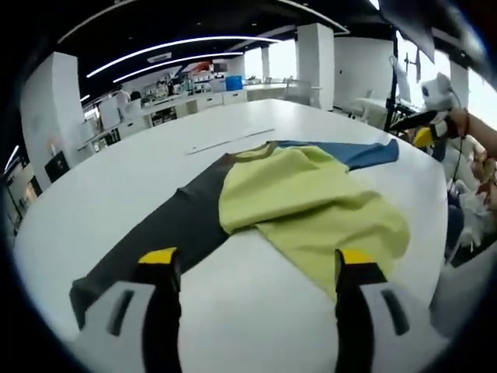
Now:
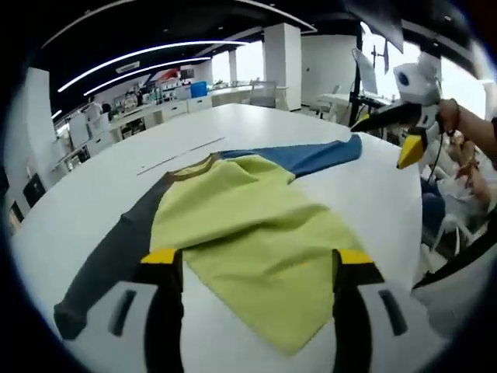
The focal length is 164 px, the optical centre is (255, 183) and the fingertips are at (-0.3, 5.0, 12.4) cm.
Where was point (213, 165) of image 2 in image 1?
[274, 151]
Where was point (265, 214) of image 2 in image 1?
[334, 195]
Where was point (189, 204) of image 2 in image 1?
[257, 183]
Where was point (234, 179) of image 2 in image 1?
[300, 164]
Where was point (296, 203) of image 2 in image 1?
[357, 188]
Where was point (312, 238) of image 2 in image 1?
[373, 218]
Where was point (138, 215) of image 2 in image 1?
[198, 190]
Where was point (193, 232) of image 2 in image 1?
[265, 208]
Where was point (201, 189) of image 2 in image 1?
[269, 171]
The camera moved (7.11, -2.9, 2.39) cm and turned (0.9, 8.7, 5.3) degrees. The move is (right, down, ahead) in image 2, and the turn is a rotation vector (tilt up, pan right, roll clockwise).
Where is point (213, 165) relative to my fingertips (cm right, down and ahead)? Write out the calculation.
Same point in image 1: (274, 151)
Lens distortion: small
With the camera's turn undone = (274, 151) rotated by (-0.9, -8.7, -5.3) degrees = (246, 153)
Shift in x = 246 - 213 = 33 px
Pixels from centre = 246 - 255 = -9 px
Depth = (focal length · move right - pixels from centre · move ahead) / shift = (164 · 7.11 - (-9) · 2.39) / 33 = (1166.04 - (-21.51)) / 33 = 1187.55 / 33 = 36.0 cm
Right of the camera ≈ -9.6 cm
Down from the camera ≈ -4.1 cm
Offset = (right, down, depth) - fingertips = (-9.6, -4.1, 36.0) - (-0.3, 5.0, 12.4) = (-9.3, -9.1, 23.6) cm
Between the fingers? no
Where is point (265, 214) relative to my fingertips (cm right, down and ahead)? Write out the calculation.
Same point in image 1: (334, 195)
Lens distortion: too large to triangulate
Depth by eye ≈ 22.4 cm
Right of the camera = (x - centre x) · depth / focal length = (265 - 255) · 22.4 / 164 = 1.4 cm
Down from the camera = (y - centre y) · depth / focal length = (214 - 183) · 22.4 / 164 = 4.2 cm
Offset = (right, down, depth) - fingertips = (1.4, 4.2, 22.4) - (-0.3, 5.0, 12.4) = (1.7, -0.8, 10.0) cm
Between the fingers? no
